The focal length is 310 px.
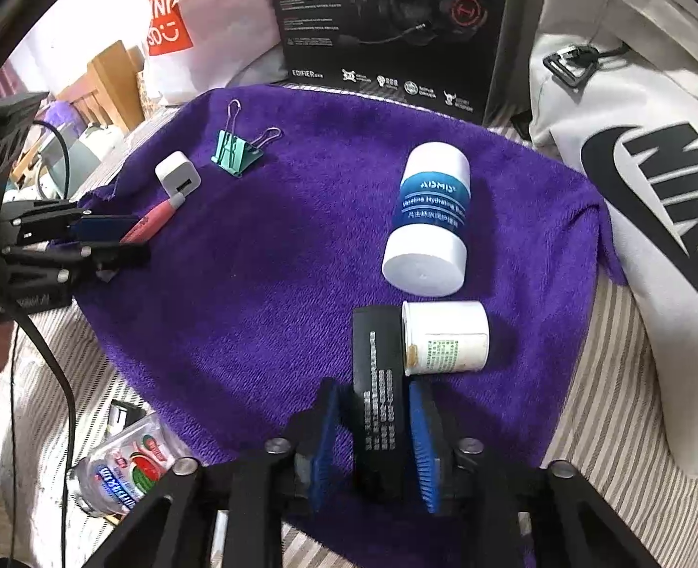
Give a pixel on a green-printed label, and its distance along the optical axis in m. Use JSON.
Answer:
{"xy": [446, 336], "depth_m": 0.105}

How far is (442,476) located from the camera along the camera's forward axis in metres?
0.061

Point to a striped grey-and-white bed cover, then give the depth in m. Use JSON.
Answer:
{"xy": [614, 474], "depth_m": 0.086}

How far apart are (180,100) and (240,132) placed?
17.5 cm

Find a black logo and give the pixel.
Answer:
[692,190]

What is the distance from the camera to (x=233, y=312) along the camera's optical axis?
0.151m

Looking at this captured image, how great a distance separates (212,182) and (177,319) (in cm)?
10.6

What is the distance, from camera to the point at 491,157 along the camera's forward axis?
0.154m

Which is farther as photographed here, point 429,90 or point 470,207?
point 429,90

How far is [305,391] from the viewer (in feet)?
0.419

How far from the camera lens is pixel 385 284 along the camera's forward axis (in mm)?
147

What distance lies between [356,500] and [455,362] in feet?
0.219

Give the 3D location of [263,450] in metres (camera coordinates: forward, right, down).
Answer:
(0.071, -0.023, 0.043)

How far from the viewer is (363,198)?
0.574ft

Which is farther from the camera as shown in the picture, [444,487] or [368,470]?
[368,470]

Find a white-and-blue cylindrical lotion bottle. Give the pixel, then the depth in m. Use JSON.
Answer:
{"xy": [431, 219], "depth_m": 0.121}

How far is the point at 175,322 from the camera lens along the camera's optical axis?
6.05 inches

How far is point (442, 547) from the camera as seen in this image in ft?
0.263

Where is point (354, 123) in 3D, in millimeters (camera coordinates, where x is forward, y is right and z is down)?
(190, 2, -109)

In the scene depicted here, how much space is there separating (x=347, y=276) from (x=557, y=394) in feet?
0.354

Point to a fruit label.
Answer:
[123,474]

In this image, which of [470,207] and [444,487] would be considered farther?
[470,207]
